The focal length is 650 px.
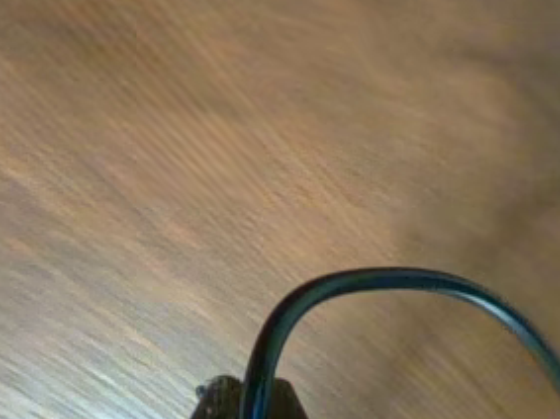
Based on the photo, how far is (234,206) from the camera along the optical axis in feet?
0.481

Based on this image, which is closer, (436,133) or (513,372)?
(436,133)

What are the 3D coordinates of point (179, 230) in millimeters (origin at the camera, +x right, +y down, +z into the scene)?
(-22, 5, 142)

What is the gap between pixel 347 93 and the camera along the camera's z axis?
15.1 cm

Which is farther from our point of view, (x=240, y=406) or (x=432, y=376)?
(x=432, y=376)

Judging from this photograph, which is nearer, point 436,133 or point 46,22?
point 46,22

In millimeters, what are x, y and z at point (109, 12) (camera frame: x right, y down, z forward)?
(-34, -39, 125)

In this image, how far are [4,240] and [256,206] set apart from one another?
5.4 cm

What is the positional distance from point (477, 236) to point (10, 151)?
12.2cm

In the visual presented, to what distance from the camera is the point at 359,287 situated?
166 mm

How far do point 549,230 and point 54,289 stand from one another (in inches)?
5.42

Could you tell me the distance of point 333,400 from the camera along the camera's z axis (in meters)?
0.172

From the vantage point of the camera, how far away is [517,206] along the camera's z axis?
0.596 ft

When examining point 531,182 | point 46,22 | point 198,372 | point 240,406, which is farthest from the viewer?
point 531,182

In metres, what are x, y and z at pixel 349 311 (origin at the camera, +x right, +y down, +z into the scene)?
(0.018, 0.026, 0.167)

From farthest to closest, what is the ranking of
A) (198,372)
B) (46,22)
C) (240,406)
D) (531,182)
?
1. (531,182)
2. (198,372)
3. (46,22)
4. (240,406)

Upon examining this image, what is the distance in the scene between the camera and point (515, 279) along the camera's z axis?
189 mm

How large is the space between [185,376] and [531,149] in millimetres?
111

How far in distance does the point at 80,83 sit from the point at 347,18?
2.42 inches

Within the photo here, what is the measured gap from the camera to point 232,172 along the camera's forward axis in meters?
0.144

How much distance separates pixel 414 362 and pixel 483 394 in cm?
3.0

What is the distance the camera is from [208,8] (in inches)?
5.21

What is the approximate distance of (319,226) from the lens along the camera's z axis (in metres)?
0.157
